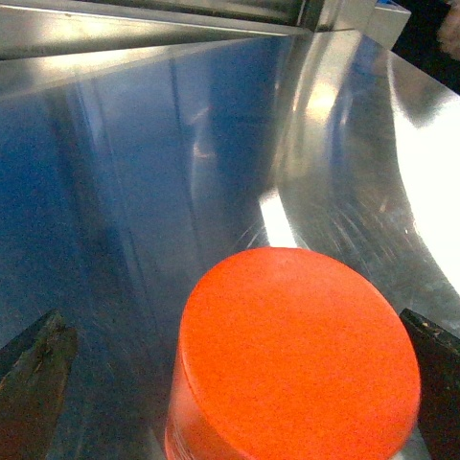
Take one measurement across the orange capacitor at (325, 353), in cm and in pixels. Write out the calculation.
Real size ≈ 4.6 cm
Endpoints: (176, 353), (414, 353)
Size in pixels = 414 - 176 = 238 px
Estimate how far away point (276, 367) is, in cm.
6.6
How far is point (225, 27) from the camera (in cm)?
39.8
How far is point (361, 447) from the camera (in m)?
0.060
